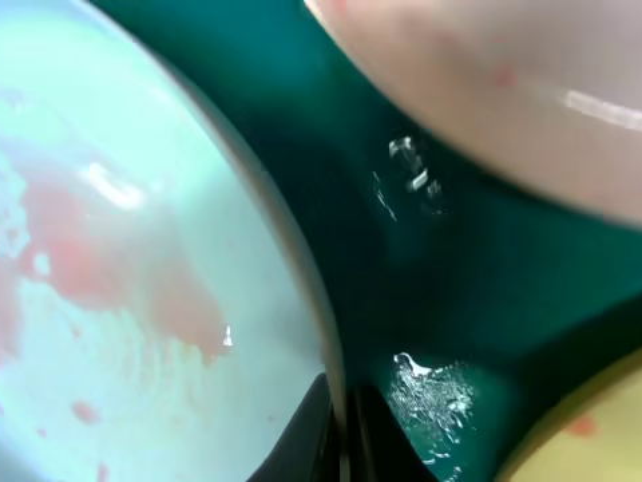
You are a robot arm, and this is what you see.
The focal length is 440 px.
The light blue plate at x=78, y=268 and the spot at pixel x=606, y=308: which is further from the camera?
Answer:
The light blue plate at x=78, y=268 is deeper.
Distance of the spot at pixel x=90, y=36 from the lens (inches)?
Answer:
Somewhere near 3.8 in.
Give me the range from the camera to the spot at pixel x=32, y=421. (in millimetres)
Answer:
About 147 mm.
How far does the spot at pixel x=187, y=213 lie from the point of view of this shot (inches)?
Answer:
About 4.0 in.
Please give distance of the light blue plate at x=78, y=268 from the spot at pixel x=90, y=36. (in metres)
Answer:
Close to 0.059 m.
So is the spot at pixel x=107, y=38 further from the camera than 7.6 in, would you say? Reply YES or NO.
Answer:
NO
